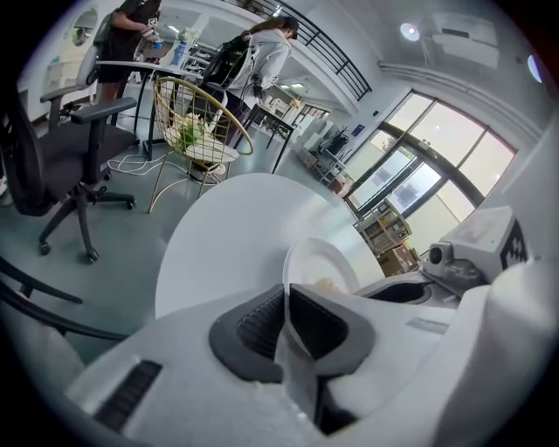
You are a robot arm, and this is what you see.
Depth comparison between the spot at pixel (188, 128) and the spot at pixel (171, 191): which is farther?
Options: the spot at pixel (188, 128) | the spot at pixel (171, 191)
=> the spot at pixel (171, 191)
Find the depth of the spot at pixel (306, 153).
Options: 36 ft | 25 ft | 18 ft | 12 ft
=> 12 ft
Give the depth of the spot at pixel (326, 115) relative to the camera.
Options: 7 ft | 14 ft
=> 14 ft
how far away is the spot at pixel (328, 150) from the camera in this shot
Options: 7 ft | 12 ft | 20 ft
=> 12 ft
